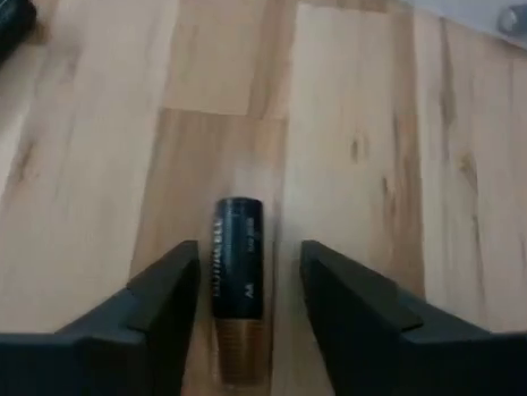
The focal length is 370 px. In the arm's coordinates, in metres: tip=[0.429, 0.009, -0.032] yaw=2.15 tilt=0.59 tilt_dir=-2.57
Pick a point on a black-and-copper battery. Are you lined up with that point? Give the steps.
Black-and-copper battery: pixel (238, 212)
Where the gripper would land: (254, 258)
Error right in the picture ~ -0.006 m
Error up in the picture ~ 0.010 m
Picture right, in the arm's axes = (cos(yaw), sin(yaw)) = (cos(2.15), sin(2.15)) = (-0.547, 0.837)
Picture up, in the arm's axes = (-sin(yaw), cos(yaw)) = (-0.837, -0.547)
Move = error right * picture right + error up * picture up = -0.006 * (-0.547, 0.837) + 0.010 * (-0.837, -0.547) = (-0.005, -0.010) m
New position = tip + move = (0.429, 0.009) + (-0.005, -0.010) = (0.424, -0.001) m
Distance to move = sqrt((-0.005)**2 + (-0.010)**2) = 0.011 m
Lined up (within 0.02 m)? 0.011 < 0.02, so yes
